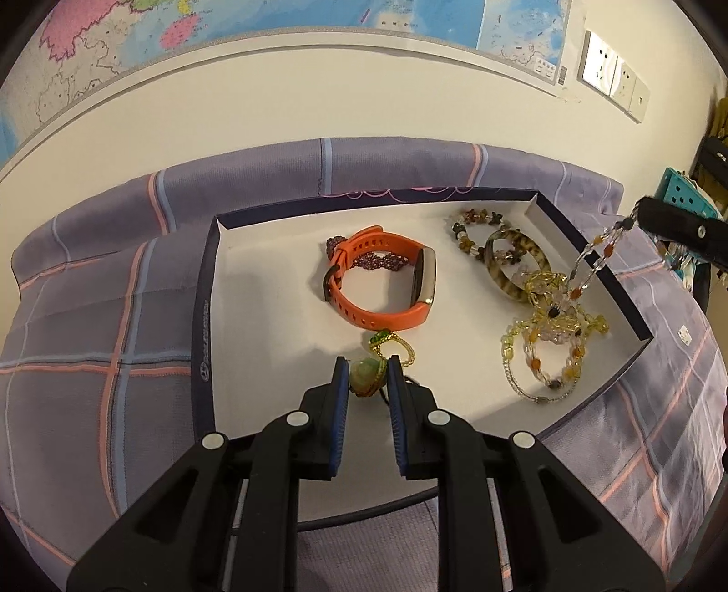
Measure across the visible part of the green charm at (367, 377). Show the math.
Physical span ≈ 1.8 cm
Opposite edges: (367, 357), (367, 396)
Span in pixels = 396 - 357 = 39 px
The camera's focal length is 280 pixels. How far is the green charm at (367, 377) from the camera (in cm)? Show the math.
Depth = focal length · physical span / span in pixels = 280 · 1.8 / 39 = 12.9 cm
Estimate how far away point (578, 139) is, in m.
0.28
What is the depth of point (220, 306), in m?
0.15
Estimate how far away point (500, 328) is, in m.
0.16
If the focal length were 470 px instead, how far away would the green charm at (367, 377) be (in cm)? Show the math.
Depth = focal length · physical span / span in pixels = 470 · 1.8 / 39 = 21.7 cm
